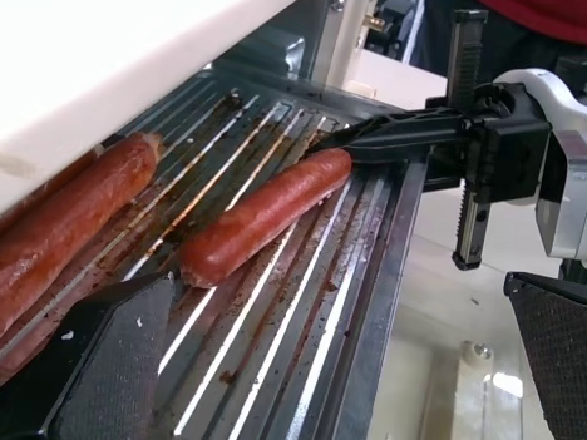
What's the distance from my viewpoint to the silver sausage tray at 306,366 (mm)?
roughly 145 mm
Estimate how far from the lens the point at 304,36 is. I need it in mm.
roughly 277 mm
What's the distance to the point at 305,306 from the camera position (mm)?
roughly 165 mm
does the point at 442,154 exceed 400 mm in distance from the camera
no
What's the distance between the silver sausage tray at 306,366 and the point at 368,128 (mm)?
roughly 117 mm
I want to know how far the point at 368,128 is from the camera. I need it in mm.
roughly 220 mm
How far from the camera would you say the point at 549,285 is (mm)?
roughly 88 mm
